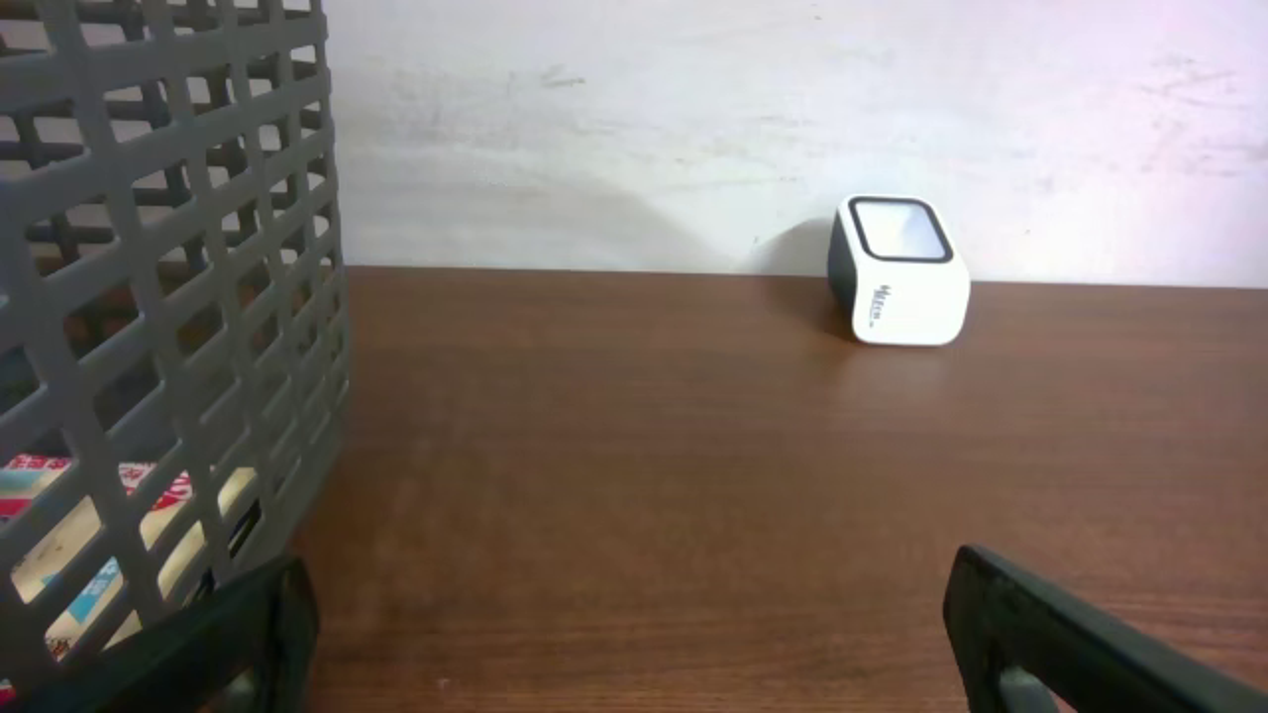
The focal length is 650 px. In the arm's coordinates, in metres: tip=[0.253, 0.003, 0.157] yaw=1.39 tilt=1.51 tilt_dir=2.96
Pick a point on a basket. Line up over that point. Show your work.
Basket: at (195, 454)
Going straight down, the gripper lands: below the picture
Gap right in the picture ≈ -0.140 m
Gap up in the picture ≈ 0.097 m
Picture right, in the arm's axes = (cos(yaw), sin(yaw)) = (cos(1.39), sin(1.39)) = (0.180, 0.984)
Picture up, in the arm's axes = (-sin(yaw), cos(yaw)) = (-0.984, 0.180)
Move = gap right × picture right + gap up × picture up = -0.140 × (0.180, 0.984) + 0.097 × (-0.984, 0.180) = (-0.121, -0.120) m
Target = tip + move = (0.253, 0.003) + (-0.121, -0.120) = (0.132, -0.117) m
Distance to move = √((-0.121)² + (-0.120)²) = 0.170 m
Already lined up (within 0.02 m)? 0.170 ≥ 0.02, so no
